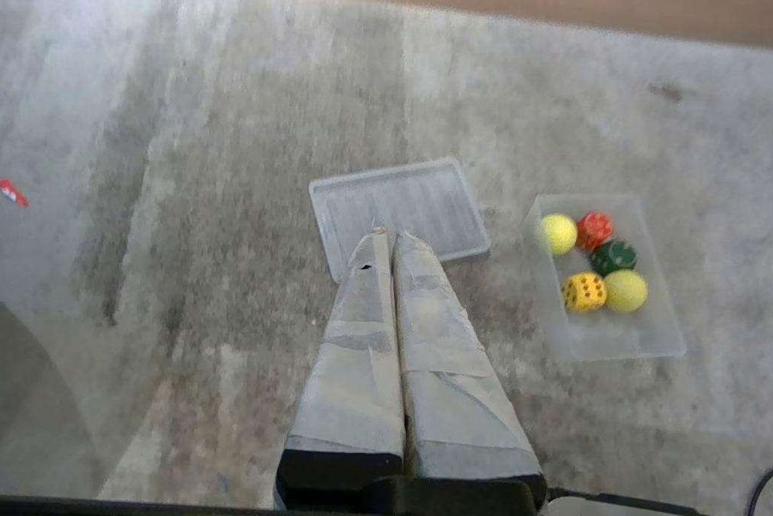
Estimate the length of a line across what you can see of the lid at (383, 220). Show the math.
True size ≈ 27.7 cm
Opposite edges: (319, 232), (477, 203)
Size in pixels = √((477 − 319)² + (232 − 203)²) = 161 px
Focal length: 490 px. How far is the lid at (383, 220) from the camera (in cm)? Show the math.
Depth = focal length × true size ÷ size in pixels = 490 × 27.7 ÷ 161 = 84.3 cm
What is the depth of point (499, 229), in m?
0.82
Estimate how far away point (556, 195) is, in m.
0.79
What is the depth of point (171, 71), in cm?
88.6
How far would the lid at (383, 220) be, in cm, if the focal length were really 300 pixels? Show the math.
Depth = focal length × true size ÷ size in pixels = 300 × 27.7 ÷ 161 = 51.6 cm
